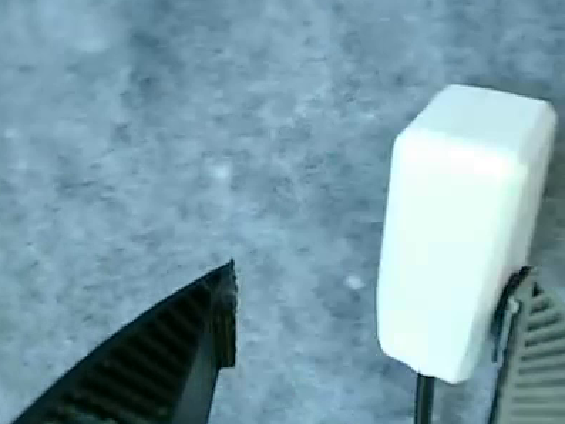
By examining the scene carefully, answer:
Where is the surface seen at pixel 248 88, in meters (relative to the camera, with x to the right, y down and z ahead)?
(-0.007, -0.025, 0.130)

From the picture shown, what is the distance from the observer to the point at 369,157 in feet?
0.439

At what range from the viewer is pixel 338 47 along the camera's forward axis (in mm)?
125

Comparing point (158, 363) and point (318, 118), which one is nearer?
point (158, 363)

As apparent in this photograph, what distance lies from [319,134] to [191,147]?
2.7cm

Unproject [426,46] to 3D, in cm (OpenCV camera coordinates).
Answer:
(2.8, -3.2, 12.4)

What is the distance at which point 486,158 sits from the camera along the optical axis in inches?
4.18

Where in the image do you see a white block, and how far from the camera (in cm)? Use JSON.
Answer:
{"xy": [461, 225], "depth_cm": 11.2}

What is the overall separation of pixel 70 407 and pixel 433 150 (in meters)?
0.069

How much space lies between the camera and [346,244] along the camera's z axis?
0.467 feet

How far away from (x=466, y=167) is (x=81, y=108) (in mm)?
78

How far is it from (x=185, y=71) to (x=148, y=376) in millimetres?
62

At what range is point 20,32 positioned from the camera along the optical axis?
0.418ft

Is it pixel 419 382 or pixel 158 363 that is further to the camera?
pixel 419 382

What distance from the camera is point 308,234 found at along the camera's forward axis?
14.2cm

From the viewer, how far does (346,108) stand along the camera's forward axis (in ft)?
0.427

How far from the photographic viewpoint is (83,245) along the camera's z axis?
0.147 m
